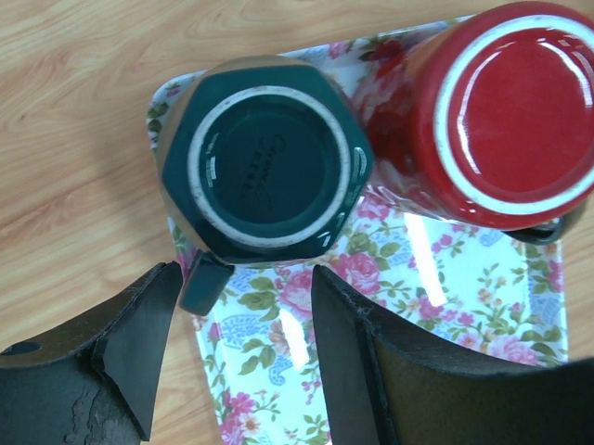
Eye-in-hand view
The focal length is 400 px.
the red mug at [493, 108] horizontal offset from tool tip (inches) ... right by 3
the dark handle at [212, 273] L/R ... left
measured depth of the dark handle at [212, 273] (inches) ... 6
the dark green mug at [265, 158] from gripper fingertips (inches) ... 2
